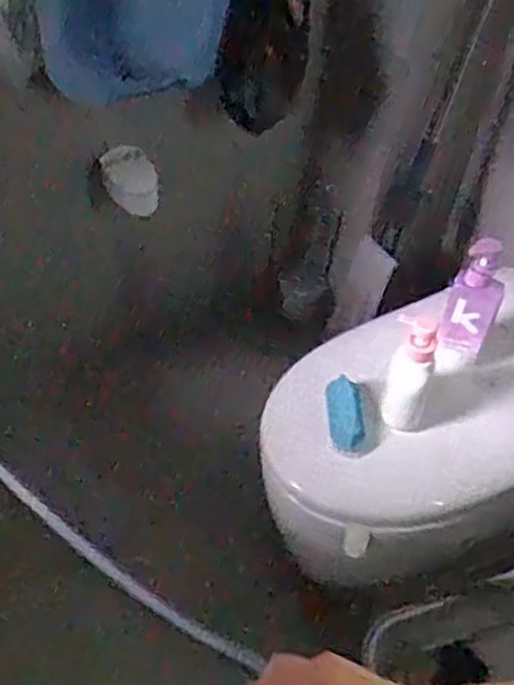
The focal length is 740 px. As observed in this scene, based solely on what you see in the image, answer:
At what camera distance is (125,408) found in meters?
1.48

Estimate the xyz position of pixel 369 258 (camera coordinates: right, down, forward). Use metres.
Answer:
(0.212, -0.161, 1.431)

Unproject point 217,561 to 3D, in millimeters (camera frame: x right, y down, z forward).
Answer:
(-80, 432, 1472)

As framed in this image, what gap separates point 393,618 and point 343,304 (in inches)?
23.82

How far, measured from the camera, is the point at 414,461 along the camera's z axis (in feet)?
3.96

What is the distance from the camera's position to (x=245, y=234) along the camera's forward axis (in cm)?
140.7

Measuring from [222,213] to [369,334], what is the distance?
34.8 centimetres

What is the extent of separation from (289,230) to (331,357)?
244mm

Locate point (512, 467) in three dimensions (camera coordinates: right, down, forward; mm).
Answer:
(404, 199, 1221)

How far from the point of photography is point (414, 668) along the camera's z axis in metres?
1.31

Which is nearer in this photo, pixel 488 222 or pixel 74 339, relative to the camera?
pixel 488 222

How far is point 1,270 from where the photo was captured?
1.32 metres

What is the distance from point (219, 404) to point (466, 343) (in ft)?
1.59

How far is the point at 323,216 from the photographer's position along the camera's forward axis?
4.299 ft

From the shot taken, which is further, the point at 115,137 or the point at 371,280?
the point at 371,280

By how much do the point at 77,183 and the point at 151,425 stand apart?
0.50m

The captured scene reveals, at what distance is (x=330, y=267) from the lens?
145.6cm

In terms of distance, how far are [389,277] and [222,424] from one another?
0.44 m

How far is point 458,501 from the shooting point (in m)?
1.22

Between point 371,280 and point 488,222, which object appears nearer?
point 488,222

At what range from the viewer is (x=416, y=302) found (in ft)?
4.76
